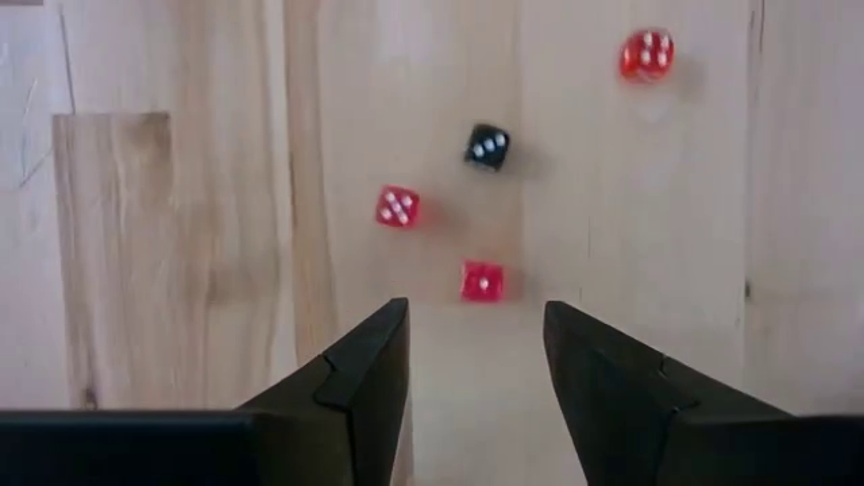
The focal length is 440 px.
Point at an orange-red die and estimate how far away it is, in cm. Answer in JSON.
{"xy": [647, 56], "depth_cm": 16.1}
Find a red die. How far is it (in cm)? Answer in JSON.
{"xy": [482, 281], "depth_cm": 16.8}
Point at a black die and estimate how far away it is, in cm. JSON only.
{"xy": [488, 146], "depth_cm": 15.8}
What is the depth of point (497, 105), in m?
0.170
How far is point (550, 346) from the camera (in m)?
0.097
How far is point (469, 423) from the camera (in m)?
0.176
